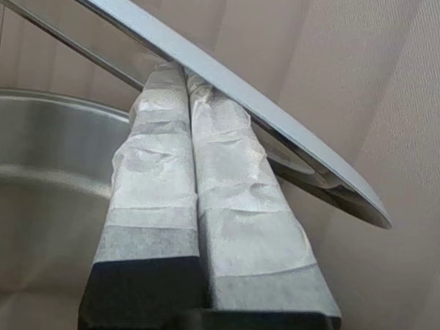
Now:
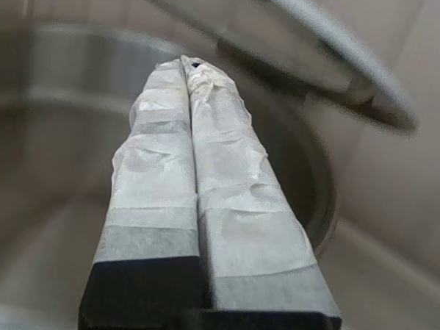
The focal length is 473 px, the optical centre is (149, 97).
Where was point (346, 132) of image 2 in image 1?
[315, 212]
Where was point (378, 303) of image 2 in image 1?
out of view
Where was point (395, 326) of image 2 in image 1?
out of view
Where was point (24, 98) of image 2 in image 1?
out of view
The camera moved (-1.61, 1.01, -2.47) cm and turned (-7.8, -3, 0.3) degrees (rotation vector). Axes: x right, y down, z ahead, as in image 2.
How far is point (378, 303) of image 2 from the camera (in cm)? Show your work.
Match in image 1: out of view, so can't triangulate
Estimated depth ≈ 37.1 cm
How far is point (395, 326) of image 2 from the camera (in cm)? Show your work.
Match in image 1: out of view, so can't triangulate
Estimated depth ≈ 35.4 cm
